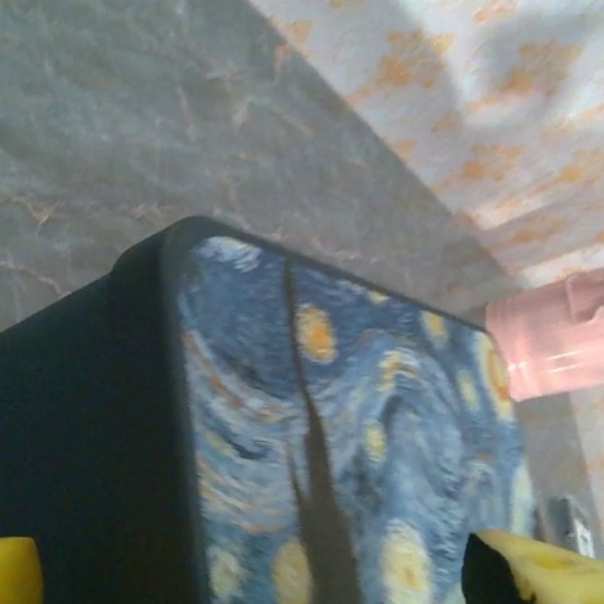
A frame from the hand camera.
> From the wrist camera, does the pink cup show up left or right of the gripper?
Right.
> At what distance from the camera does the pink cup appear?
0.430 meters.
